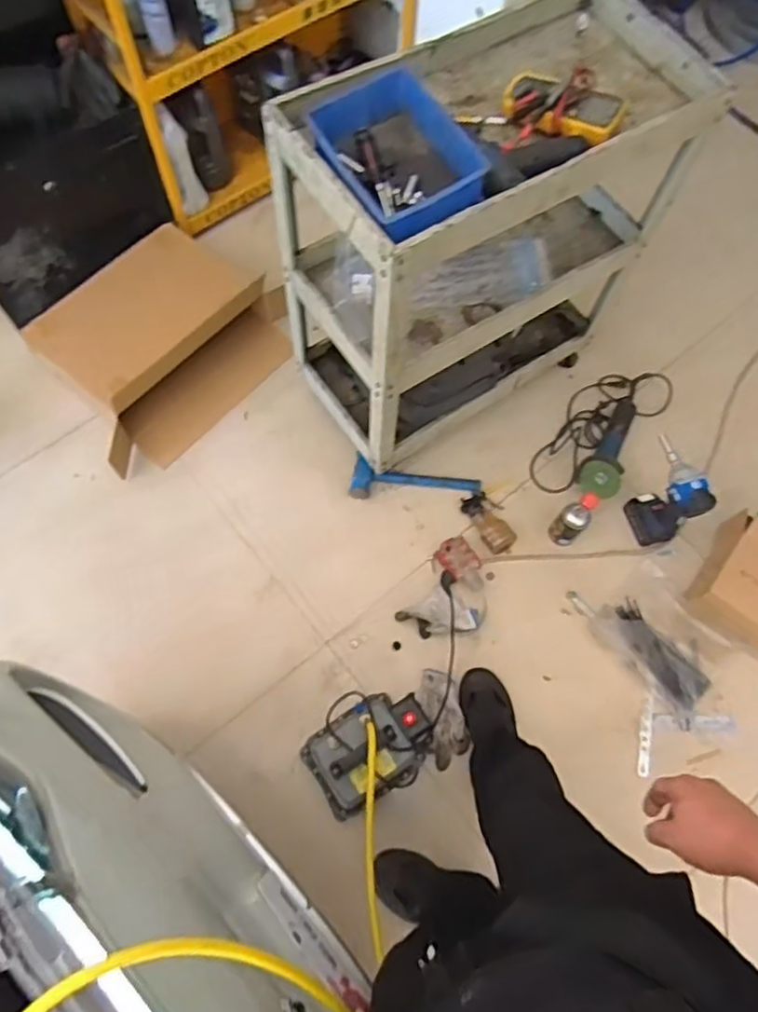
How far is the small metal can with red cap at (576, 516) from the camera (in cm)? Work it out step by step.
Edge pixels: (595, 494), (554, 543)
Actual size parallel to the image plane ≈ 13.7 cm
Size in the image = √((595 − 554)² + (543 − 494)²) = 64 px
Focal length ≈ 650 px
Distance = focal length × actual size ÷ size in the image = 650 × 13.7 ÷ 64 = 139.1 cm
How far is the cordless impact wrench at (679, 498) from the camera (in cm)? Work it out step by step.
Edge pixels: (703, 474), (637, 543)
Actual size parallel to the image plane ≈ 20.8 cm
Size in the image = √((703 − 637)² + (543 − 474)²) = 95 px
Distance = focal length × actual size ÷ size in the image = 650 × 20.8 ÷ 95 = 142.3 cm
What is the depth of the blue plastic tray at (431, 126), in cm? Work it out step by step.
Edge pixels: (351, 89), (455, 215)
Actual size parallel to the image plane ≈ 23.5 cm
Size in the image = √((455 − 351)² + (215 − 89)²) = 163 px
Distance = focal length × actual size ÷ size in the image = 650 × 23.5 ÷ 163 = 93.7 cm
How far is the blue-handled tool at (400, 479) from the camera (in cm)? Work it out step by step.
Edge pixels: (354, 466), (483, 493)
Actual size parallel to the image plane ≈ 30.5 cm
Size in the image = √((483 − 354)² + (493 − 466)²) = 132 px
Distance = focal length × actual size ÷ size in the image = 650 × 30.5 ÷ 132 = 150.2 cm
